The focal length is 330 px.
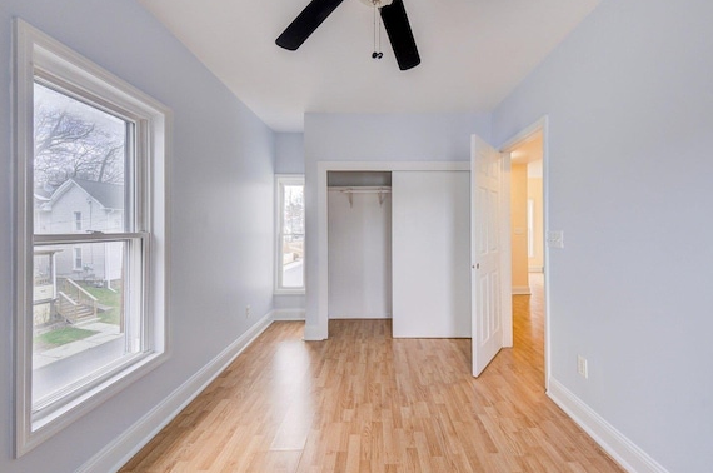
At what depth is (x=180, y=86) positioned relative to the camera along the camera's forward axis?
2330mm

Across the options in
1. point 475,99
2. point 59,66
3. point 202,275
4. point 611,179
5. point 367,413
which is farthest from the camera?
point 475,99

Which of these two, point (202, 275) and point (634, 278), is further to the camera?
point (202, 275)

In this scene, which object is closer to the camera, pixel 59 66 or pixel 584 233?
pixel 59 66

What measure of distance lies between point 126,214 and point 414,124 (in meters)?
2.86

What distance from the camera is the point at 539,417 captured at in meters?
2.16

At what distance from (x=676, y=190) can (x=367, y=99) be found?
102 inches

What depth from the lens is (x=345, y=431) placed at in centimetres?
205

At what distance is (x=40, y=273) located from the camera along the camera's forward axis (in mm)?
1467

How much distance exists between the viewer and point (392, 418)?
85.6 inches

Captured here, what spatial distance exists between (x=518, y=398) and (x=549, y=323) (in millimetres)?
601

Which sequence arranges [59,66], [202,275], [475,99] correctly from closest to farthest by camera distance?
[59,66] → [202,275] → [475,99]

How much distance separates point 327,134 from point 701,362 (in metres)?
3.38

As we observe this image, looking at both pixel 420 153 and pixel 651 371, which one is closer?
pixel 651 371

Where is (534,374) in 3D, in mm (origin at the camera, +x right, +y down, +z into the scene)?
(1519, 1169, 2751)

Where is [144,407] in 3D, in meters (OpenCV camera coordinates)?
(-1.24, 1.00, 1.98)

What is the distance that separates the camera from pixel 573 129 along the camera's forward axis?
82.9 inches

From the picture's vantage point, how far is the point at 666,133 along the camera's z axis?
1.45m

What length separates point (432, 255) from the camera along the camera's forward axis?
146 inches

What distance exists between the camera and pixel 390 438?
1968 millimetres

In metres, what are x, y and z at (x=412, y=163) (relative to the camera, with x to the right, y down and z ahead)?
(0.64, -0.83, 3.64)

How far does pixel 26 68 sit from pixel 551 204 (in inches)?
118

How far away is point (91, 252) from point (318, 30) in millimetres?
1886
